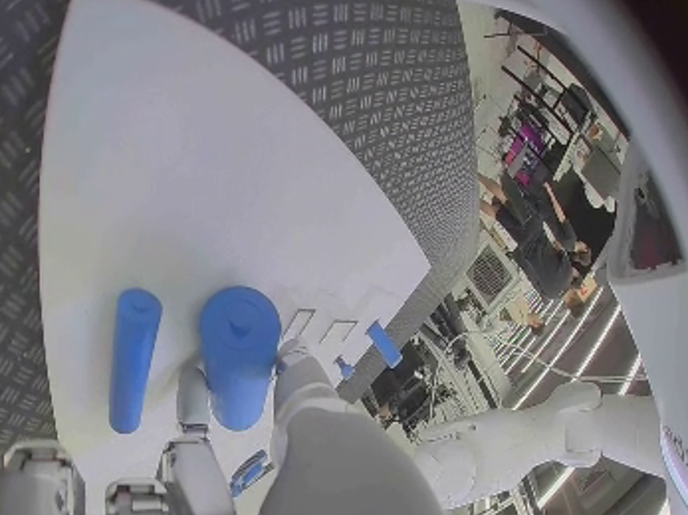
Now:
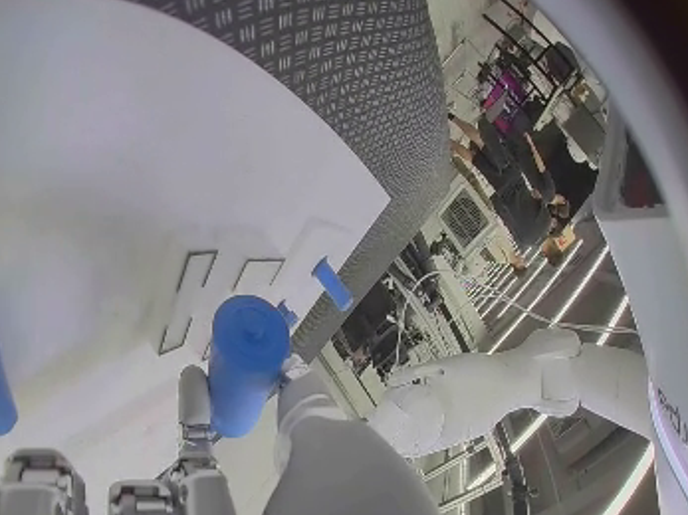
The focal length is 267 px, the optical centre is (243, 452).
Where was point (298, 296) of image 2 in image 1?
[353, 350]
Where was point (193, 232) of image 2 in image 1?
[298, 291]
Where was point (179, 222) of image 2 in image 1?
[292, 281]
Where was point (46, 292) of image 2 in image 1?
[191, 316]
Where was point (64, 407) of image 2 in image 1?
[165, 424]
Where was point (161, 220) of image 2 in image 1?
[282, 278]
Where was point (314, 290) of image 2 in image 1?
[365, 345]
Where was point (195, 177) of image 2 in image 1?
[310, 247]
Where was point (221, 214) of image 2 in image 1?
[318, 279]
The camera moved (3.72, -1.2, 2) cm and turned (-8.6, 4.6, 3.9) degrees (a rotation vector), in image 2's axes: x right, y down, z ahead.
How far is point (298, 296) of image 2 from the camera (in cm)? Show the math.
In image 1: (353, 350)
Lens distortion: too large to triangulate
Estimated depth ≈ 26.1 cm
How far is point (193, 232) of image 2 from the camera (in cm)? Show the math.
In image 1: (298, 291)
Lens distortion: too large to triangulate
Estimated depth ≈ 10.6 cm
